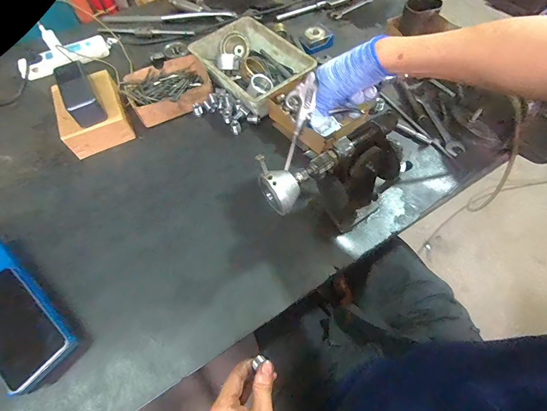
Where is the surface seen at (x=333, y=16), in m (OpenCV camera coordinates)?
(0.167, -0.529, 0.828)

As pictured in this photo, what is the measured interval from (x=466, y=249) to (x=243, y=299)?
971mm

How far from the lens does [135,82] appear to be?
2.108 feet

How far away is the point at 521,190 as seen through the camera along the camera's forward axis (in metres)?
1.194

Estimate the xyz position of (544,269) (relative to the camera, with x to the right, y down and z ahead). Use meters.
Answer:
(0.950, 0.223, 1.035)

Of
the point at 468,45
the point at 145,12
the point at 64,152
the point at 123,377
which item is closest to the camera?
the point at 468,45

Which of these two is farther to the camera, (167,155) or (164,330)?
(167,155)

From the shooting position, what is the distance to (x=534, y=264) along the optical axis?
1046 millimetres

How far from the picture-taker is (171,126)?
2.106ft

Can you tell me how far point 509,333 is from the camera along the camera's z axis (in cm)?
92.9

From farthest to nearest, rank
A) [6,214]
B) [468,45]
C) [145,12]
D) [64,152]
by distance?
[145,12], [64,152], [6,214], [468,45]

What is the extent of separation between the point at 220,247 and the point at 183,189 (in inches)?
5.38

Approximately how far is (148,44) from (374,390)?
3.019 ft

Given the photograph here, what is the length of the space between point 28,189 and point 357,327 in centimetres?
65.5

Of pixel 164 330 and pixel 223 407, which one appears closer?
pixel 223 407

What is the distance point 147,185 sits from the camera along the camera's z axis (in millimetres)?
566

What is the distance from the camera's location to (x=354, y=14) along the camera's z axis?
2.687 feet

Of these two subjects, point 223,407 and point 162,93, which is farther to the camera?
point 162,93

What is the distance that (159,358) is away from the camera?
406 mm

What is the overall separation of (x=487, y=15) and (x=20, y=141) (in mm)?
2617

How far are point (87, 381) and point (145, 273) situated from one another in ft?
0.504

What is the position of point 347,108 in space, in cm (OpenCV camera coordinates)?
(10.6, -13.9, 42.5)

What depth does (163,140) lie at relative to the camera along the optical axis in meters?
0.627
